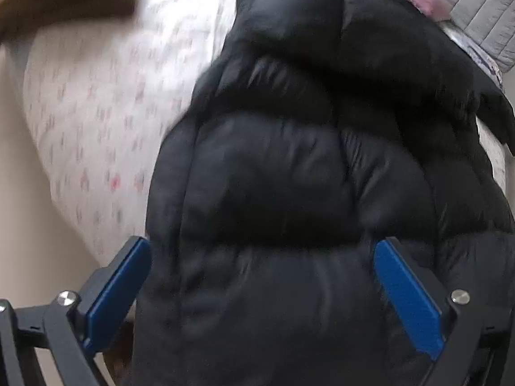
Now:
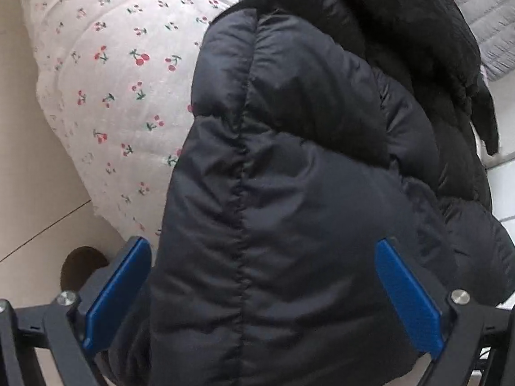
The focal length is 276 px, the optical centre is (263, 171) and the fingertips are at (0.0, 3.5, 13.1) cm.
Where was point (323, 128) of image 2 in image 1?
[265, 230]
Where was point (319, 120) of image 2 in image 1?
[259, 225]
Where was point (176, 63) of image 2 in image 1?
[144, 183]
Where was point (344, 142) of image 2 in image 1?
[295, 234]
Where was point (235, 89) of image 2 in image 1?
[173, 217]
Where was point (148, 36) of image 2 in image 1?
[117, 160]
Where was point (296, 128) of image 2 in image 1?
[235, 236]
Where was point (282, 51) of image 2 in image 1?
[213, 169]
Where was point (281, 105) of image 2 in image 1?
[213, 223]
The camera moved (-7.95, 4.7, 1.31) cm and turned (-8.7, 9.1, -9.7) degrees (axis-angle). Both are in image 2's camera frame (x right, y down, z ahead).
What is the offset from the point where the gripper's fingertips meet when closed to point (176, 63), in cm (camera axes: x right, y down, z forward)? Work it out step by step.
Match in image 1: (144, 183)
Lens distortion: significant, but it mostly cancels in the depth
Without the rotation = (144, 183) rotated by (8.7, -9.1, 9.7) degrees = (89, 114)
Parallax in x = 89 − 176 = -87 px
Pixels from centre = 89 − 263 = -174 px
Depth = (focal length × move right − pixels from centre × move ahead) / parallax = (276 × (-7.95) − (-174) × 1.31) / (-87) = (-2194.2 − (-227.94)) / (-87) = -1966.26 / (-87) = 22.6 cm
Right of the camera ≈ -7.8 cm
Down from the camera ≈ -9.7 cm
From the fingertips = (right, down, depth) − fingertips = (-7.8, -9.7, 22.6) − (0.0, 3.5, 13.1) = (-7.8, -13.2, 9.5) cm
Between the fingers? no
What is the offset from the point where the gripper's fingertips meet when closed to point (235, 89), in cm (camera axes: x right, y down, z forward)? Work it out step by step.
Match in image 1: (173, 217)
Lens distortion: small
Without the rotation = (173, 217) rotated by (8.7, -9.1, 9.7) degrees = (119, 156)
Parallax in x = 119 − 235 = -116 px
Pixels from centre = 119 − 263 = -144 px
Depth = (focal length × move right − pixels from centre × move ahead) / parallax = (276 × (-7.95) − (-144) × 1.31) / (-116) = (-2194.2 − (-188.64)) / (-116) = -2005.56 / (-116) = 17.3 cm
Right of the camera ≈ -1.8 cm
Down from the camera ≈ -5.3 cm
From the fingertips = (right, down, depth) − fingertips = (-1.8, -5.3, 17.3) − (0.0, 3.5, 13.1) = (-1.8, -8.8, 4.2) cm
Between the fingers? no
